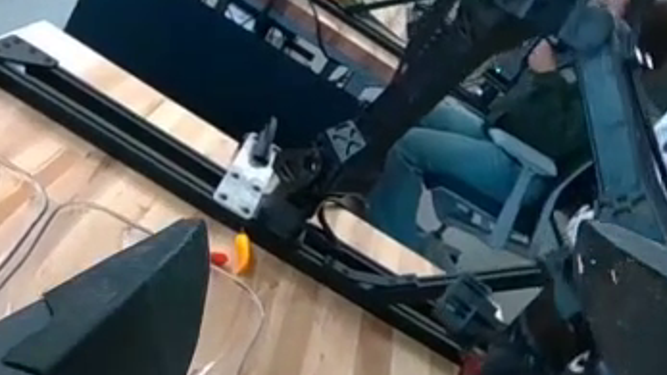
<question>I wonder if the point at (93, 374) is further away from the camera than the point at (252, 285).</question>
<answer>no</answer>
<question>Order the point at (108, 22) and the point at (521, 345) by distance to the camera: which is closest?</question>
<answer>the point at (521, 345)</answer>
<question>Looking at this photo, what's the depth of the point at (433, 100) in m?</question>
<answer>0.613 m</answer>
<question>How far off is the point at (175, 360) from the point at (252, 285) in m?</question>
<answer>0.579 m</answer>
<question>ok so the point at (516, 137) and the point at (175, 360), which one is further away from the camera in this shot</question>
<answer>the point at (516, 137)</answer>
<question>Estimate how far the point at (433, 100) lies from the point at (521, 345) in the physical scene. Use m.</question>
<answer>0.242 m</answer>
